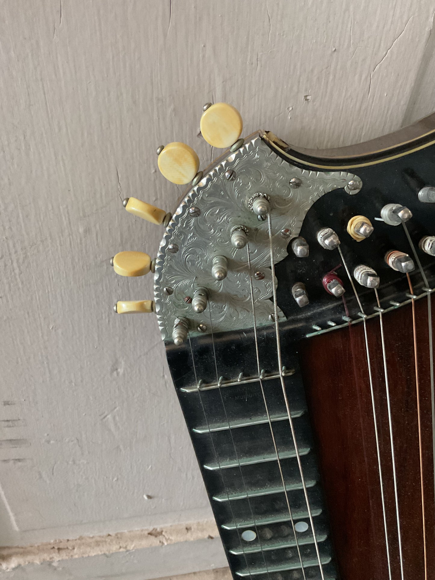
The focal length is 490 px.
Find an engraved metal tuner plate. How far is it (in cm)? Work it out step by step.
Pixel: (215, 239)
Edges: (165, 338), (286, 162)
Span in pixels = sqrt((286 - 165)^2 + (338 - 162)^2) = 214 px
Real span ≈ 11.0 cm
Depth = focal length * real span / span in pixels = 490 * 11.0 / 214 = 25.2 cm
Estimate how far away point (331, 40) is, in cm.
26.6
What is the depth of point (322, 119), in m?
0.29
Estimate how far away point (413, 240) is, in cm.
26.4
